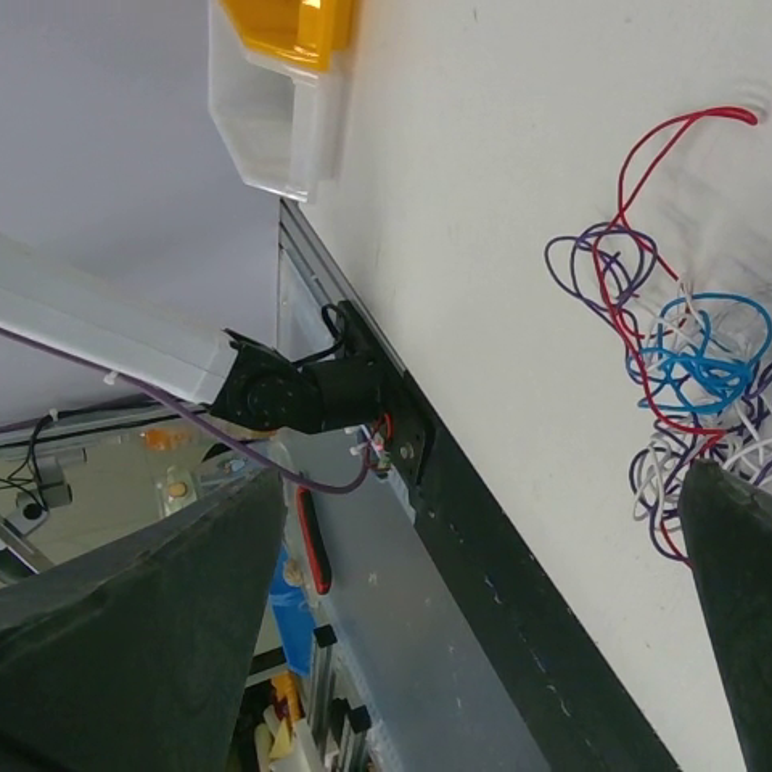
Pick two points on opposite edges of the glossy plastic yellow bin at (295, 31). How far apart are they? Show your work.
Physical size ≈ 8.9 cm
Opposite edges: (238, 36), (349, 36)
Size in the image = 349 − 238 = 111 px
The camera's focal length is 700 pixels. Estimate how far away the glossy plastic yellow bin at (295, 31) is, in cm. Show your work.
Distance = focal length × physical size ÷ size in the image = 700 × 8.9 ÷ 111 = 56.1 cm
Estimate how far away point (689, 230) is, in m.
0.301
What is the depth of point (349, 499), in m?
0.774
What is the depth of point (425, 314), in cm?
53.1
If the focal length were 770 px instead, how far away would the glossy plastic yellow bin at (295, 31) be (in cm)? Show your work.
Distance = focal length × physical size ÷ size in the image = 770 × 8.9 ÷ 111 = 61.7 cm
